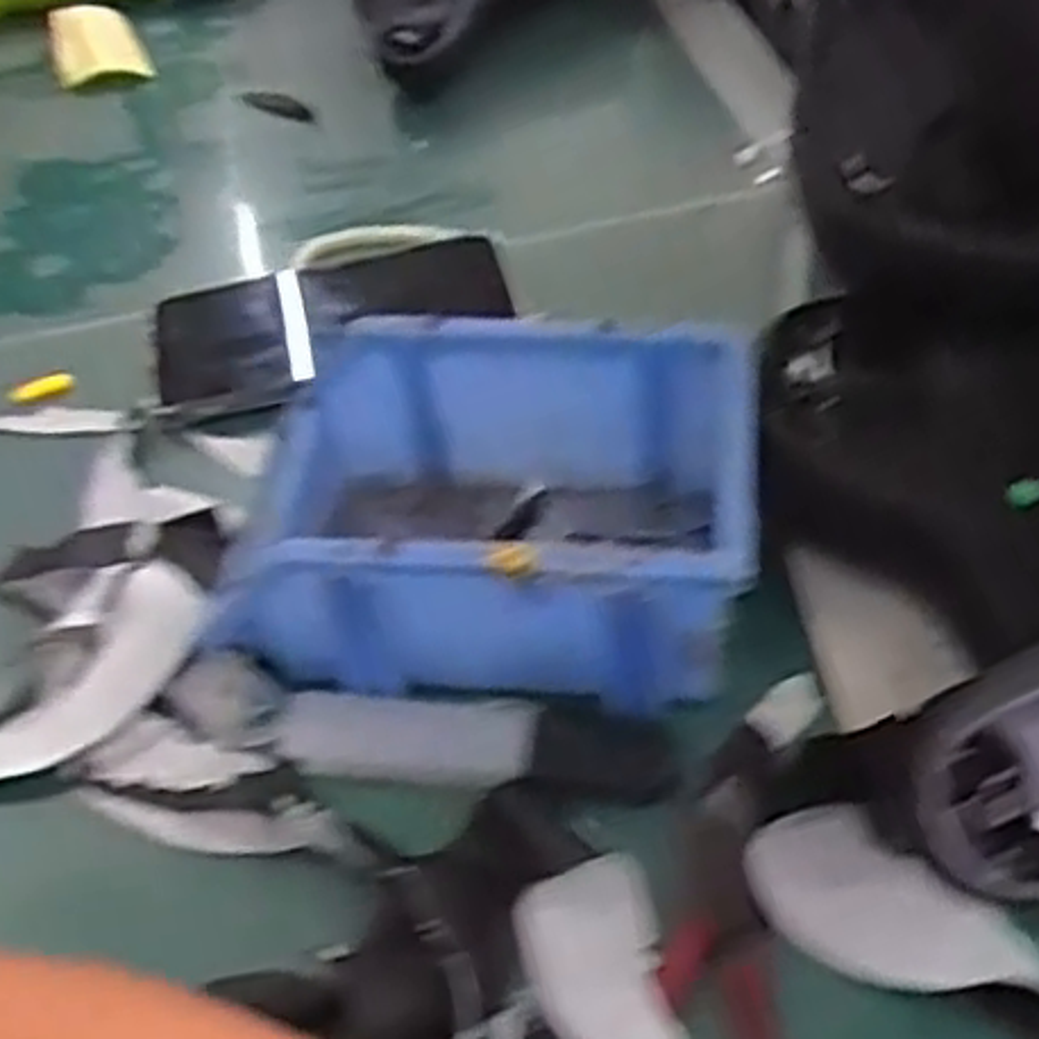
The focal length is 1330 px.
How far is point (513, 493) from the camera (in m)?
0.419
